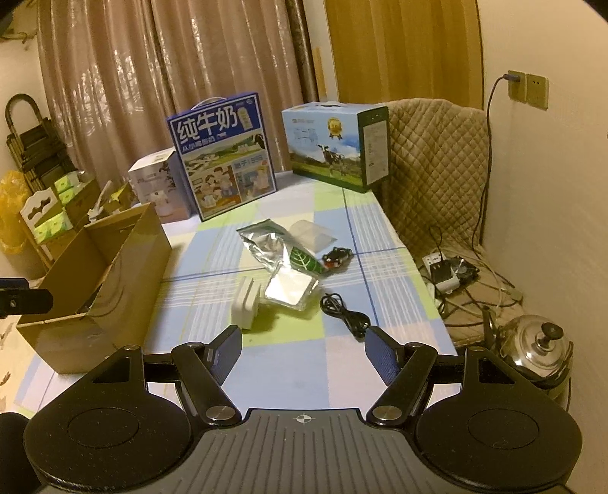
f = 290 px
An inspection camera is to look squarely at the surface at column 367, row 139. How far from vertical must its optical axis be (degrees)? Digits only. 89
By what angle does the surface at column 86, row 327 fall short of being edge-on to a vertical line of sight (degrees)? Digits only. 0
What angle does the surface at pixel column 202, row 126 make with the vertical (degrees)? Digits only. 1
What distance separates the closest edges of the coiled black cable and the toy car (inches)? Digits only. 1.9
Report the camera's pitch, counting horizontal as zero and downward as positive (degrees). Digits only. 35
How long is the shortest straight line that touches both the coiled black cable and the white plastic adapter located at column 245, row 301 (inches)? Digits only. 3.4
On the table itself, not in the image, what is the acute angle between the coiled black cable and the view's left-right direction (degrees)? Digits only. 63
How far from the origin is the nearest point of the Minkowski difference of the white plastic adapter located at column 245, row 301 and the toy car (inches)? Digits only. 4.6
